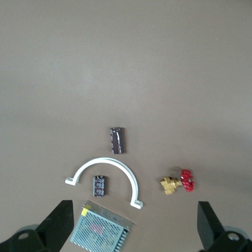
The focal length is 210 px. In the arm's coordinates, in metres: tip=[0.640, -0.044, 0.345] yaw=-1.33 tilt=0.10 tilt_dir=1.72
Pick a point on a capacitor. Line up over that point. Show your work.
Capacitor: at (117, 139)
Going straight down, the gripper lands at: (159, 147)
Offset right in the picture ≈ -0.097 m
Offset up in the picture ≈ 0.022 m
Picture right, in the arm's axes = (cos(yaw), sin(yaw)) = (cos(-1.33), sin(-1.33)) = (0.238, -0.971)
Picture up, in the arm's axes = (-sin(yaw), cos(yaw)) = (0.971, 0.238)
Move = offset right × picture right + offset up × picture up = -0.097 × (0.238, -0.971) + 0.022 × (0.971, 0.238) = (-0.002, 0.099) m
New position = tip + move = (0.640, -0.044) + (-0.002, 0.099) = (0.638, 0.055) m
Distance to move = √((-0.002)² + 0.099²) = 0.099 m
Lined up before moving (within 0.02 m)? 0.099 ≥ 0.02, so no
